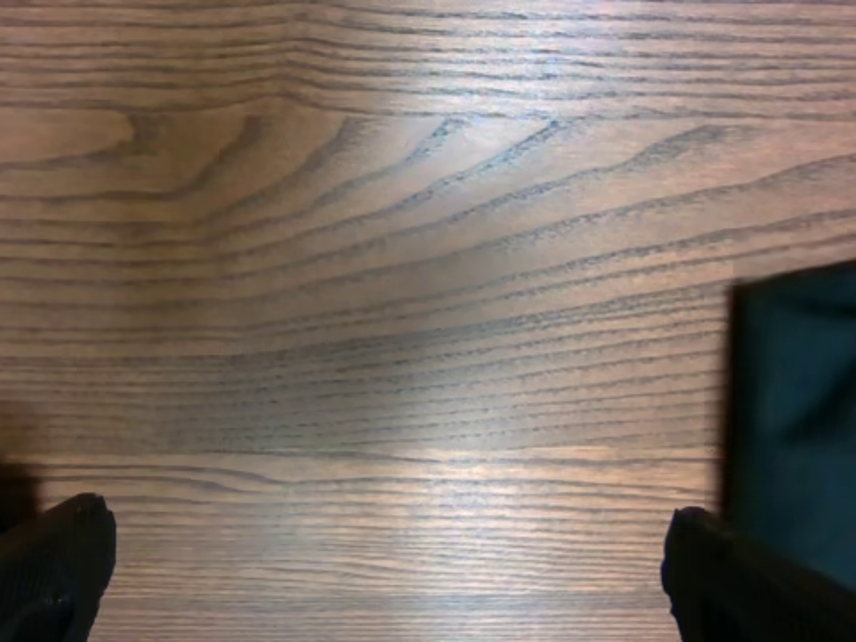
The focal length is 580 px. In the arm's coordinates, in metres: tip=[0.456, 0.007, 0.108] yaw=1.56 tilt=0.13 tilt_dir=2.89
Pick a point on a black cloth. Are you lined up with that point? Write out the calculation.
Black cloth: pixel (844, 439)
Going straight down, the gripper lands at: (380, 313)
Error right in the picture ≈ 0.180 m
Error up in the picture ≈ -0.050 m
Picture right, in the arm's axes = (cos(yaw), sin(yaw)) = (cos(1.56), sin(1.56)) = (0.011, 1.000)
Picture up, in the arm's axes = (-sin(yaw), cos(yaw)) = (-1.000, 0.011)
Move = error right × picture right + error up × picture up = 0.180 × (0.011, 1.000) + (-0.050) × (-1.000, 0.011) = (0.052, 0.179) m
Goal = tip + move = (0.456, 0.007) + (0.052, 0.179) = (0.508, 0.186) m
Distance to move = √(0.052² + 0.179²) = 0.186 m
Lined up (within 0.02 m)? 0.186 ≥ 0.02, so no
